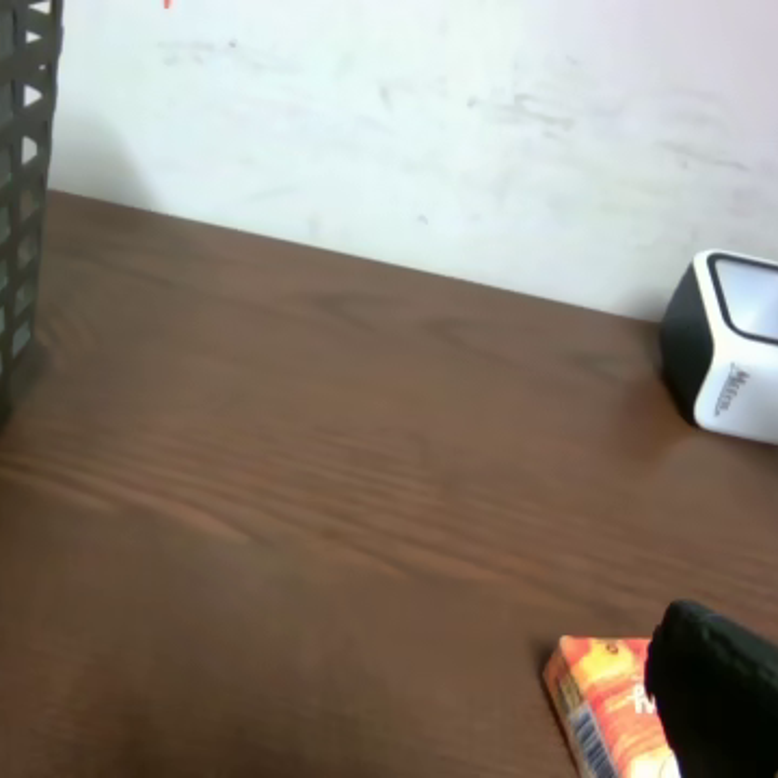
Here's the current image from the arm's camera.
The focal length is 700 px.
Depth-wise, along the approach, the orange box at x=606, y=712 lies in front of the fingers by 101 mm.
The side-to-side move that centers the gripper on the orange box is 104 mm right.
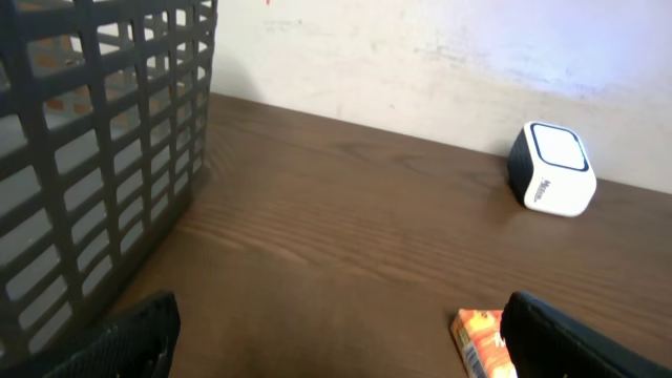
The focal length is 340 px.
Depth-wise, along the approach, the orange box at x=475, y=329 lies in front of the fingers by 114 mm.
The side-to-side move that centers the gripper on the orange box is 104 mm right.
